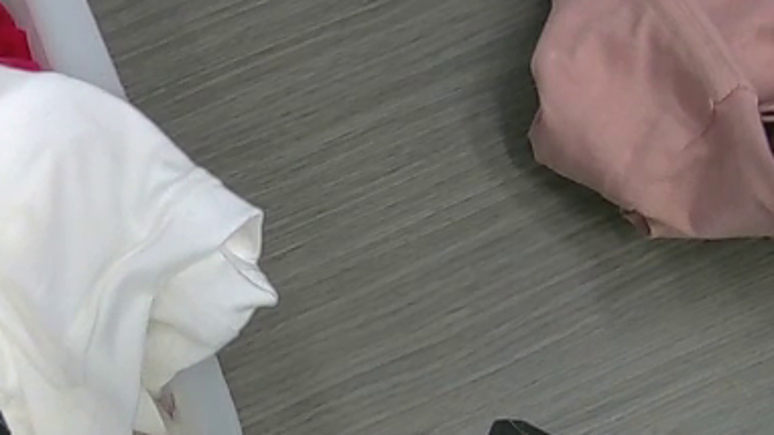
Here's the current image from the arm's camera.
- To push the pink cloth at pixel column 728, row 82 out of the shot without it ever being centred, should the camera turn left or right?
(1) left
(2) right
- (1)
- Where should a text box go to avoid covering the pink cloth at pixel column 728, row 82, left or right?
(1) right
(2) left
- (2)
